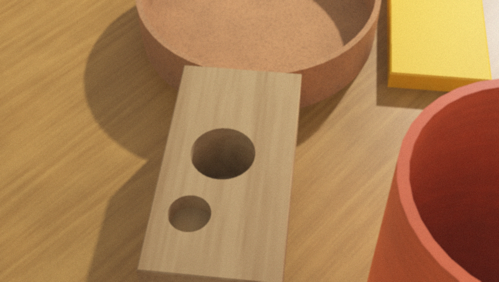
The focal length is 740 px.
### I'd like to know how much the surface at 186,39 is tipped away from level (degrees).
0 deg

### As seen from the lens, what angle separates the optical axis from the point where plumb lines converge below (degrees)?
39 deg

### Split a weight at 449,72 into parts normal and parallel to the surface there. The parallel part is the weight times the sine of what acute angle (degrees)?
0 deg

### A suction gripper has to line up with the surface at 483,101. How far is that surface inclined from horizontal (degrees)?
90 deg

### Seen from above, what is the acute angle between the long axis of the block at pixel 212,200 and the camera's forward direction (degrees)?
7 deg

